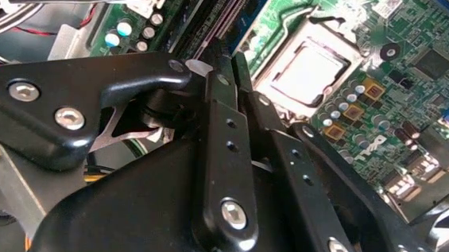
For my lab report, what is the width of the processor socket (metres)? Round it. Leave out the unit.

0.05

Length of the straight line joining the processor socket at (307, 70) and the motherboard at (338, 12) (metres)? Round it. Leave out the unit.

0.04

